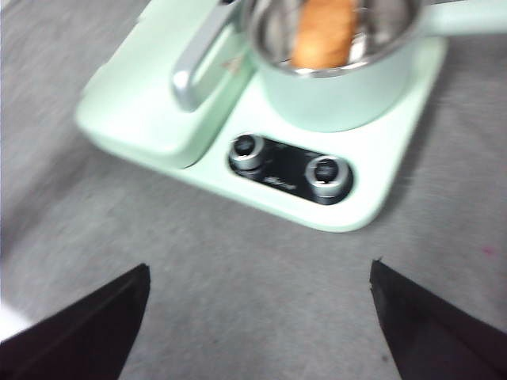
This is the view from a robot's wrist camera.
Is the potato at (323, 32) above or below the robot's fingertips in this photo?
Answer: above
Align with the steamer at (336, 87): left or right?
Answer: right
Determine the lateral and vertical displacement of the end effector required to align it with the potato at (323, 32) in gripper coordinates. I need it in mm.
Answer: 53 to the right, then 86 up
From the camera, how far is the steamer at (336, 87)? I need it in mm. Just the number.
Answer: 294
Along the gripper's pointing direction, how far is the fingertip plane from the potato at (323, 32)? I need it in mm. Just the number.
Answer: 225
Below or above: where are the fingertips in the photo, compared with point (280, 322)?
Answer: above
